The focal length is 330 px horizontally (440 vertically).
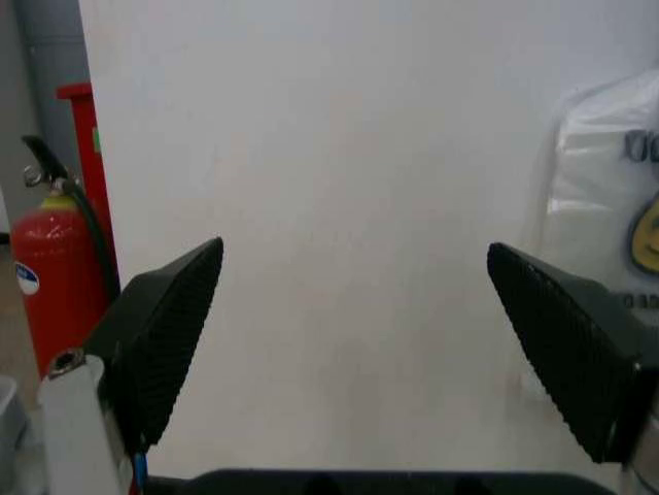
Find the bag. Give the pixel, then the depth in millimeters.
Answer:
(607, 205), 412 millimeters

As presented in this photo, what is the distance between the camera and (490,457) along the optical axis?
1.769 feet

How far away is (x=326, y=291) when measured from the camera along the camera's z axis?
0.51 metres

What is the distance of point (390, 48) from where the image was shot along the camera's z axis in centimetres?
43.7

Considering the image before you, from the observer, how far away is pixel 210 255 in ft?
0.37

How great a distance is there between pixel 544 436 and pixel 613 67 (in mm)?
403

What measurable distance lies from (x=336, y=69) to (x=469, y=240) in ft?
0.84

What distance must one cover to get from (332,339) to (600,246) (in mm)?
372

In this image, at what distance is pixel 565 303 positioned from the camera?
3.42 inches

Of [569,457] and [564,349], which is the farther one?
[569,457]

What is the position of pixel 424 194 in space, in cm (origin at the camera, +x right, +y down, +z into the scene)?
(13.7, -6.0, 47.0)

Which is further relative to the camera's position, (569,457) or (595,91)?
(569,457)

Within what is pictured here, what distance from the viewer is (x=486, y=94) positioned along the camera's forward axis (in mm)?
436

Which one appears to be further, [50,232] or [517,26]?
[50,232]

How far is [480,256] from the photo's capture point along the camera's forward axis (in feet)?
1.57

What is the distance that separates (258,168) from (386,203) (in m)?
0.19

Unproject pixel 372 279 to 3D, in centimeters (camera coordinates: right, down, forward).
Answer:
(6.8, 3.2, 50.3)

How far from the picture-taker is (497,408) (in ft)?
1.71
